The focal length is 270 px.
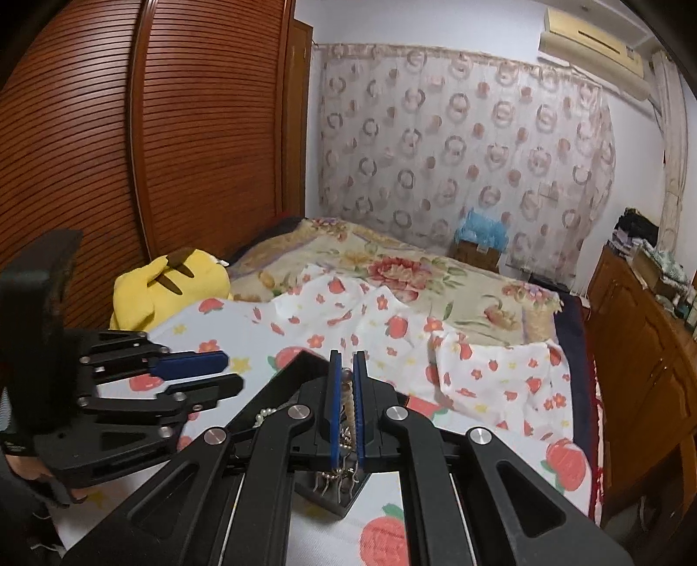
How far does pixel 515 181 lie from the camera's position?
147.9 cm

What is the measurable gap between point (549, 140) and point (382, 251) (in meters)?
1.454

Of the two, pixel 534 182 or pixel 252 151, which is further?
pixel 534 182

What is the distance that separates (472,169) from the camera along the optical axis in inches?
62.96

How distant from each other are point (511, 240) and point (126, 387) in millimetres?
2132

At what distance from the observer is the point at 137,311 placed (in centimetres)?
50.1

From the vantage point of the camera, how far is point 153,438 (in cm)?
8.9

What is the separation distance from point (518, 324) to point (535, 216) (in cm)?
112.9

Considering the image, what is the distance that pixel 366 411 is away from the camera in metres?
0.084

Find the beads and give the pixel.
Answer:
(347, 401)

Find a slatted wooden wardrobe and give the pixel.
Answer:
(130, 153)

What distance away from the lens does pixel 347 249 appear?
127.1 centimetres

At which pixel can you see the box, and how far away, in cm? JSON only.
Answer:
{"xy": [305, 366], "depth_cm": 29.3}

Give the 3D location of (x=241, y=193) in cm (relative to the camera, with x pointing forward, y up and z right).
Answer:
(104.8, 44.0, -46.3)

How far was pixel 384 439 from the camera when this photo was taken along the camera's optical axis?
2.85 inches

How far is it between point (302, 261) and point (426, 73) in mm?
1637

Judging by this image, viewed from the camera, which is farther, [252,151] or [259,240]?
[259,240]

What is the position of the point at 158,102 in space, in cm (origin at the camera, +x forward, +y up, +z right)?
(53.2, 61.7, -61.0)

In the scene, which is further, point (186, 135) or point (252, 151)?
point (252, 151)

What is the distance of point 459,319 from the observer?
0.904 metres
